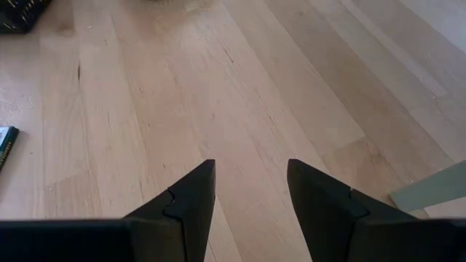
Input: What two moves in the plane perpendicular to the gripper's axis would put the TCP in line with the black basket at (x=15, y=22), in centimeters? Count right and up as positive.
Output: [-27.8, 7.8]
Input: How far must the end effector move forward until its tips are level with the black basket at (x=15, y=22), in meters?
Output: 0.221
